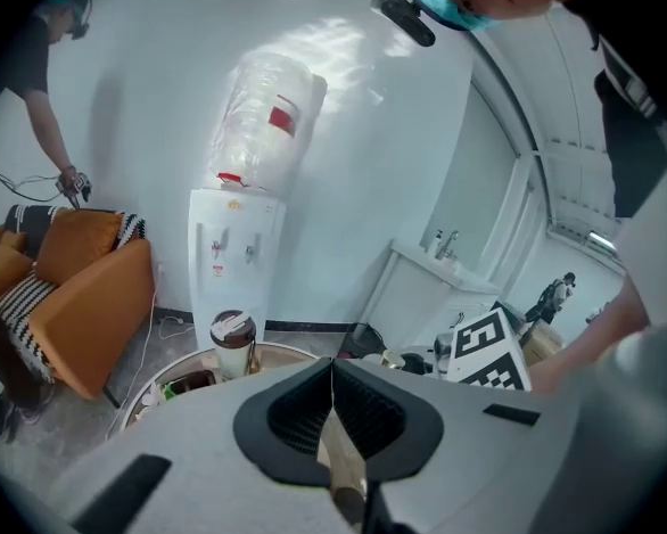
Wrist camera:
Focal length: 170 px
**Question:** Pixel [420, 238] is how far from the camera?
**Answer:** 116.6 cm

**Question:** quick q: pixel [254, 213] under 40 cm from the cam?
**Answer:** no

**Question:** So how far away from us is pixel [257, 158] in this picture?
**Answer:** 46.8 cm

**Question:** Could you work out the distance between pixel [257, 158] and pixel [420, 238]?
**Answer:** 112.1 cm

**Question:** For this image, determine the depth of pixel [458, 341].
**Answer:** 13.9 cm

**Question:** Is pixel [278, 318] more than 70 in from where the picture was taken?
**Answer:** no

